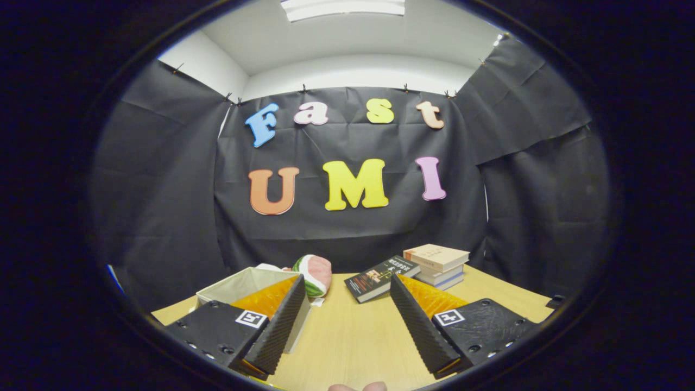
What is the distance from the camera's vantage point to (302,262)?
0.597 metres

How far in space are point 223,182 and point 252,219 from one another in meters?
0.370

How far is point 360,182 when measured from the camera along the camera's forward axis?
98.5cm

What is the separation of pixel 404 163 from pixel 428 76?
3.860ft

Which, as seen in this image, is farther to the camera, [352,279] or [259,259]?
[259,259]

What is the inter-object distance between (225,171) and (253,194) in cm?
31.9

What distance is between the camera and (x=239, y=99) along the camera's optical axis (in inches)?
42.59

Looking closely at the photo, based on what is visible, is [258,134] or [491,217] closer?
[491,217]

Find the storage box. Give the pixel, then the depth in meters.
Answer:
(245, 285), 0.383 meters

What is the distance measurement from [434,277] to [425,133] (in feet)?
3.262

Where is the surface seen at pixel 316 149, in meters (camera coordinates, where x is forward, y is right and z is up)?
(1.008, -0.216, 0.336)

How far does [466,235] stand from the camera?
92.1 centimetres

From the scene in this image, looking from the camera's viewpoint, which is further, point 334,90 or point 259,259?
point 334,90

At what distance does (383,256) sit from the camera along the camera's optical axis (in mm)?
922

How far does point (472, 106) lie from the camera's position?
866mm

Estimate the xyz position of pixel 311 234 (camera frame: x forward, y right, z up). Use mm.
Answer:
(922, -225, -227)

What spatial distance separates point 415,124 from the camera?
103.7 centimetres

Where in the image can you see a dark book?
(380, 278)

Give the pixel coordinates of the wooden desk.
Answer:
(347,336)

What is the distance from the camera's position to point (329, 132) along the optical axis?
3.339 feet

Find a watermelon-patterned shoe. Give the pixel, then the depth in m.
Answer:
(314,273), 0.547 m
